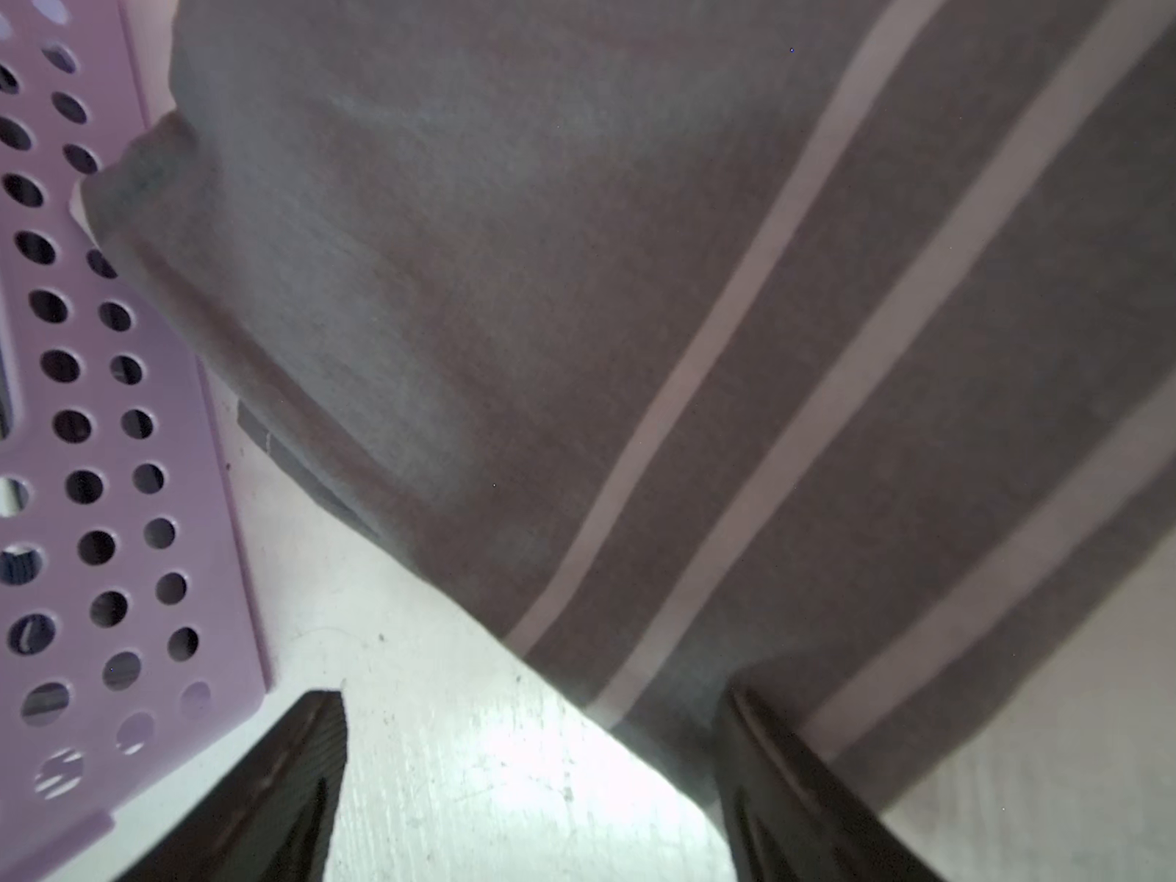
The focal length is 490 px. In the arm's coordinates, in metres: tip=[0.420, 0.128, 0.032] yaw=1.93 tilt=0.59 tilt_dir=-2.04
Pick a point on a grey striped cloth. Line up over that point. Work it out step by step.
Grey striped cloth: pixel (747, 323)
Going straight down, the gripper lands at: (570, 688)
Offset right in the picture ~ 0.034 m
Offset up in the picture ~ 0.071 m
Picture right, in the arm's axes = (cos(yaw), sin(yaw)) = (cos(1.93), sin(1.93)) = (-0.352, 0.936)
Picture up, in the arm's axes = (-sin(yaw), cos(yaw)) = (-0.936, -0.352)
Move = offset right * picture right + offset up * picture up = 0.034 * (-0.352, 0.936) + 0.071 * (-0.936, -0.352) = (-0.078, 0.007) m
New position = tip + move = (0.420, 0.128) + (-0.078, 0.007) = (0.342, 0.135) m
Distance to move = sqrt((-0.078)**2 + 0.007**2) = 0.078 m
Already lined up (within 0.02 m)? 0.078 >= 0.02, so no
